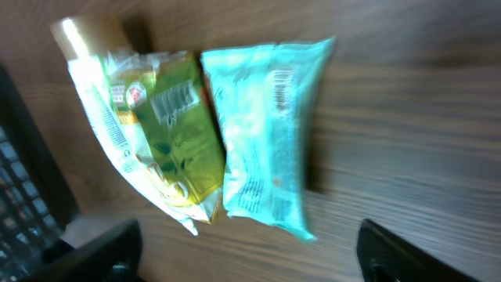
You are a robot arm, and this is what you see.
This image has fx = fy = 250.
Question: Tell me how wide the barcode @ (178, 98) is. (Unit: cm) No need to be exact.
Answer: 2 centimeters, roughly.

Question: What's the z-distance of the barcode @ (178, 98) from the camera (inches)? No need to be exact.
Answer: Maybe 7 inches.

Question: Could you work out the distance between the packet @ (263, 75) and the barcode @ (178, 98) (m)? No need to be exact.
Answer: Estimated: 0.07 meters.

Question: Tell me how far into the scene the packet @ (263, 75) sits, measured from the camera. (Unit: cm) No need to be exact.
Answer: It's about 15 centimeters away.

